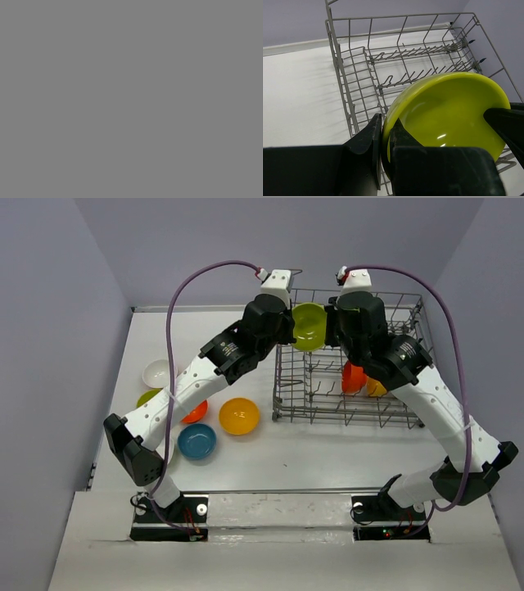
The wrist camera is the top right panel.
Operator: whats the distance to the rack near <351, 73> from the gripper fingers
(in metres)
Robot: about 0.393 m
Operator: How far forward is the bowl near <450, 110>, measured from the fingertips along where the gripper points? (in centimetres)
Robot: about 1.4 cm
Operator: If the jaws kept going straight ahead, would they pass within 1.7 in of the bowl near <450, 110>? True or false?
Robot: false
